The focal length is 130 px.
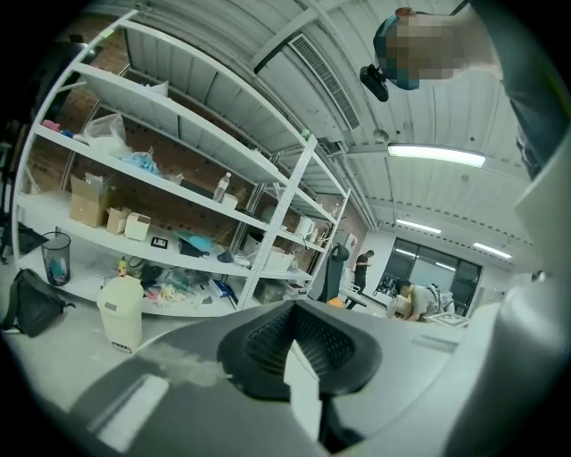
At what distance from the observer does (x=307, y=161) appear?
46.18 inches

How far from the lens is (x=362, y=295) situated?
4.06 meters

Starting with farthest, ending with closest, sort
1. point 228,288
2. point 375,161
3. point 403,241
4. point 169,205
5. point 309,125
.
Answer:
point 403,241, point 375,161, point 309,125, point 228,288, point 169,205

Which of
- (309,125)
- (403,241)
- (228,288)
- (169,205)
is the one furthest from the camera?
(403,241)

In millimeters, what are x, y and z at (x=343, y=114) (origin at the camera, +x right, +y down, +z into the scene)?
(635, -1375, 1222)

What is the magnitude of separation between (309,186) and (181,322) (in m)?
2.26

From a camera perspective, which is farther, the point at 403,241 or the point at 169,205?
the point at 403,241

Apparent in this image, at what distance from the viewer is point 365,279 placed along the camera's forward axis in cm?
327.8

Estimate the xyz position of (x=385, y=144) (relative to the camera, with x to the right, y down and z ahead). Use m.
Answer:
(1.490, -1.345, 1.586)

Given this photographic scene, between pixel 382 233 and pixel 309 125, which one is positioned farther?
pixel 382 233

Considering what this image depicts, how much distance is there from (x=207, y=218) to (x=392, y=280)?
5.46 m

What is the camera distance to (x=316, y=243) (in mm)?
1775

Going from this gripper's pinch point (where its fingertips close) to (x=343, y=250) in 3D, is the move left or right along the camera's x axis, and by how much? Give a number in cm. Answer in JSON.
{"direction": "right", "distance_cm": 51.6}

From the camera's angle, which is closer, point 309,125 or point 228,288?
point 228,288

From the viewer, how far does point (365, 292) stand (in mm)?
4127

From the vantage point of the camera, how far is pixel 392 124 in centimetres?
123.7

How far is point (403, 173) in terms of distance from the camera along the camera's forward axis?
1952 mm

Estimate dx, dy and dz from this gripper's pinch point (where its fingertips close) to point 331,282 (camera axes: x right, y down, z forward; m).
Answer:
(0.392, 0.432, 1.082)

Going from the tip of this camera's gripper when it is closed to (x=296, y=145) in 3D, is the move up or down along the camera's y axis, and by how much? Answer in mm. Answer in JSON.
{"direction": "up", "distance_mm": 897}

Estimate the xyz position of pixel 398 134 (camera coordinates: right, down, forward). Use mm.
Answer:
(1515, -1348, 1305)

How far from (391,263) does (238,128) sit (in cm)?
556.2

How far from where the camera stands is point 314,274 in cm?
175.8

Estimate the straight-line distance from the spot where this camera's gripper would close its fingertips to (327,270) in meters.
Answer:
1.12

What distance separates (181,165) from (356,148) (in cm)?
247.2

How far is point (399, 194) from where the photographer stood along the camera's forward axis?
2564mm

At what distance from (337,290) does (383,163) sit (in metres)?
2.33

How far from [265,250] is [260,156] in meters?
0.74
